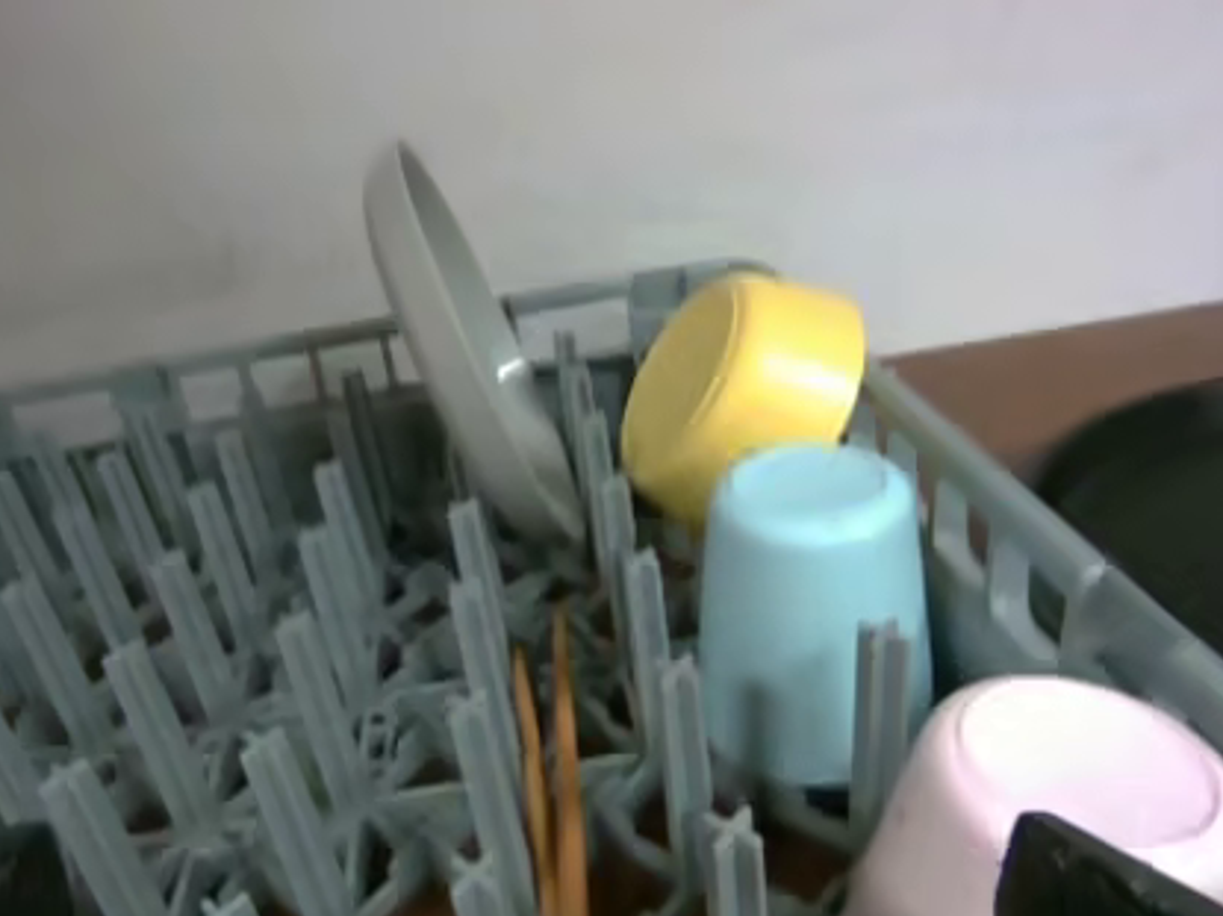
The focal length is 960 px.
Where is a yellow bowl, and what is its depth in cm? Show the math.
Position in the image: (747, 384)
Opposite edges: (623, 456), (858, 309)
Span in the image = sqrt((858 - 623)^2 + (456 - 309)^2) = 277 px
True span: about 11.1 cm
Distance = focal length * true span / span in the image = 960 * 11.1 / 277 = 38.5 cm
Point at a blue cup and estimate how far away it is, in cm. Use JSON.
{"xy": [811, 543], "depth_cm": 25.6}
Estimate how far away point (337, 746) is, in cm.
31.5
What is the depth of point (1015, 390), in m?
0.558
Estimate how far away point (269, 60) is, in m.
0.518
